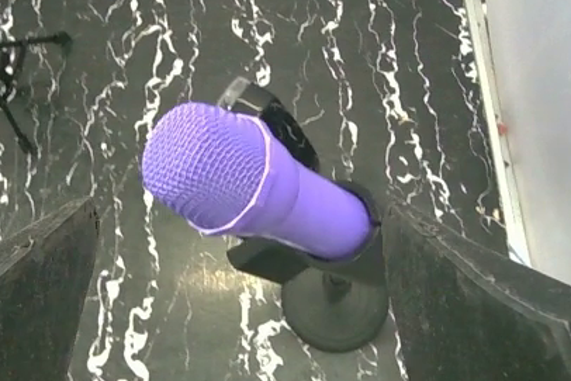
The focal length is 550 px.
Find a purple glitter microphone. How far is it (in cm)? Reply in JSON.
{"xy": [215, 165], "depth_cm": 19.8}
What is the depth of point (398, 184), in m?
0.609
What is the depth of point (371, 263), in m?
0.266
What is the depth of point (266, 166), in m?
0.207
